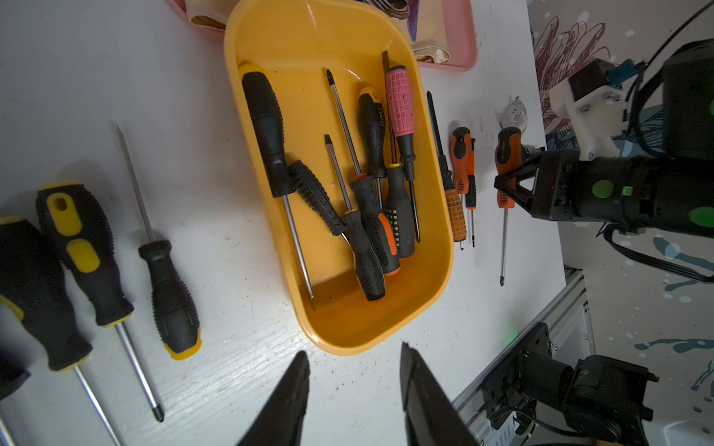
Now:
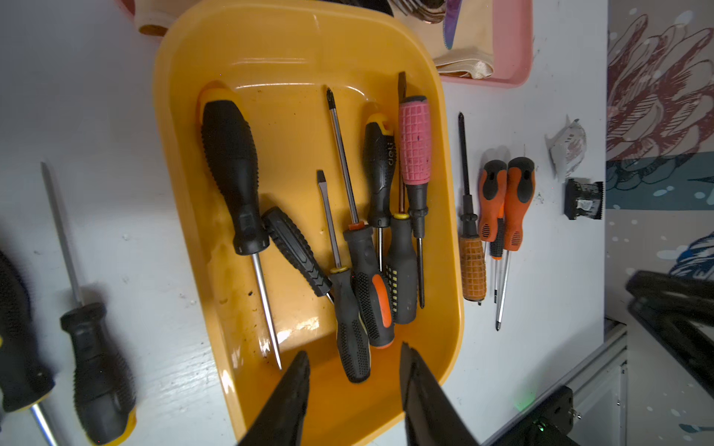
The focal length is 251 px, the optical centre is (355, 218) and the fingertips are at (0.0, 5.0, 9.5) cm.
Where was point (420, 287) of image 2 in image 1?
[415, 224]
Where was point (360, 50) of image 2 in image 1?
[353, 35]
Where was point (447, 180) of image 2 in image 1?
[429, 135]
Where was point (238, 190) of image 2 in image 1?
[270, 142]
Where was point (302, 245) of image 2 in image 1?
[321, 190]
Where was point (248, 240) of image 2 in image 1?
[282, 182]
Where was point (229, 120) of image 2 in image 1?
[261, 87]
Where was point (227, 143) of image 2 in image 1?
[260, 104]
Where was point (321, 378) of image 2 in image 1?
[346, 306]
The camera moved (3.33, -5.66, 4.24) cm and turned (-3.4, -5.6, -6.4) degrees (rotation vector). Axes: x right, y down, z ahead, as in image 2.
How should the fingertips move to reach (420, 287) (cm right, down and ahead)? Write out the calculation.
In image 1: (415, 224)
Lens distortion: small
Without the rotation = (415, 224) rotated by (3.4, 5.6, 6.4) degrees = (441, 217)
Shift in y = 217 - 287 = -70 px
Pixels from centre = 217 - 218 = -1 px
Depth = (focal length × move down - pixels from centre × move ahead) / shift = (251 × (-5.66) - (-1) × 4.24) / (-70) = (-1420.66 - (-4.24)) / (-70) = -1416.42 / (-70) = 20.2 cm
Right of the camera ≈ 5.3 cm
Down from the camera ≈ 5.2 cm
Offset = (right, down, depth) - fingertips = (5.3, 5.2, 20.2) - (0.0, 5.0, 9.5) = (5.3, 0.2, 10.7) cm
Between the fingers? no
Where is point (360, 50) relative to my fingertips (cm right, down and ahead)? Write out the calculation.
In image 1: (353, 35)
Lens distortion: small
Without the rotation = (353, 35) rotated by (3.4, 5.6, 6.4) degrees = (401, 12)
Shift in x = 401 - 360 = 41 px
Pixels from centre = 401 - 355 = 46 px
Depth = (focal length × move right - pixels from centre × move ahead) / shift = (251 × 3.33 - 46 × 4.24) / 41 = (835.83 - 195.04) / 41 = 640.79 / 41 = 15.6 cm
Right of the camera ≈ 0.3 cm
Down from the camera ≈ -9.8 cm
Offset = (right, down, depth) - fingertips = (0.3, -9.8, 15.6) - (0.0, 5.0, 9.5) = (0.3, -14.8, 6.1) cm
Between the fingers? no
